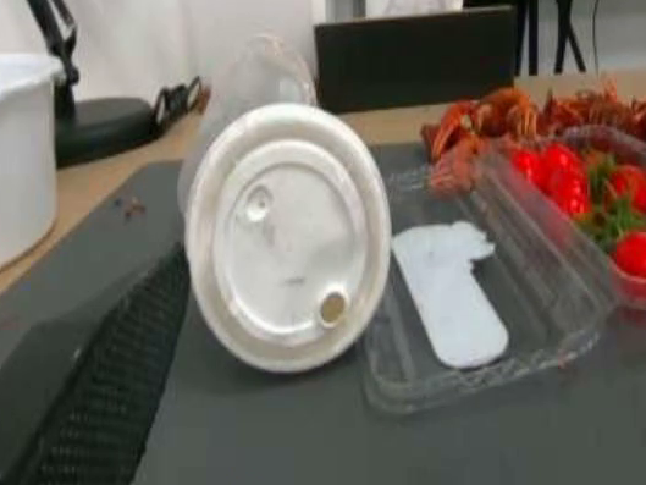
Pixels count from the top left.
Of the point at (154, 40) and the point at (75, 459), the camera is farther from the point at (154, 40).
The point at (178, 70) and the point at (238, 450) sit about 0.583 meters from each other.
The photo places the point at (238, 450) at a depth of 0.248 meters.
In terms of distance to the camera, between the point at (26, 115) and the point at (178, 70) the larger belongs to the point at (178, 70).
